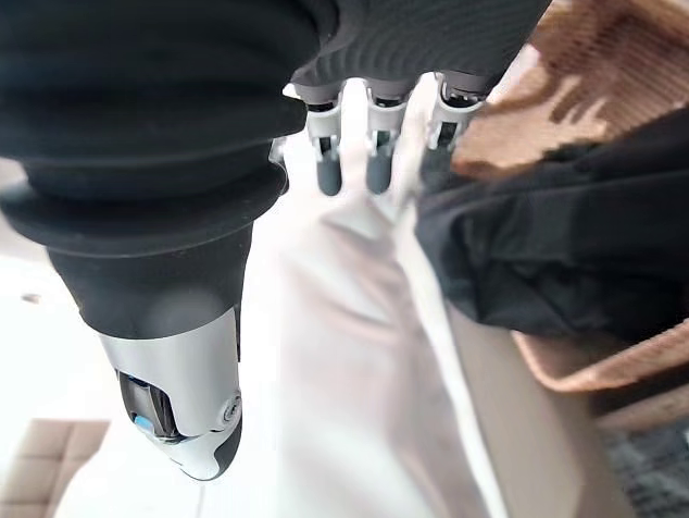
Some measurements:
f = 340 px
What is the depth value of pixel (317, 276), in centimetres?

About 44.2 cm.

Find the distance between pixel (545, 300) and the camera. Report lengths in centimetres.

About 36.2 cm.

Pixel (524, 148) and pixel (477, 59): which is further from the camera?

Pixel (524, 148).

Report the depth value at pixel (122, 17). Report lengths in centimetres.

About 3.9 cm.

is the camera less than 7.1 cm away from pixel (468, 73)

No.

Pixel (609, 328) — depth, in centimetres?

About 33.2 cm.

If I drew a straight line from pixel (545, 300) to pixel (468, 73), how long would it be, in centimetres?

About 32.5 cm.

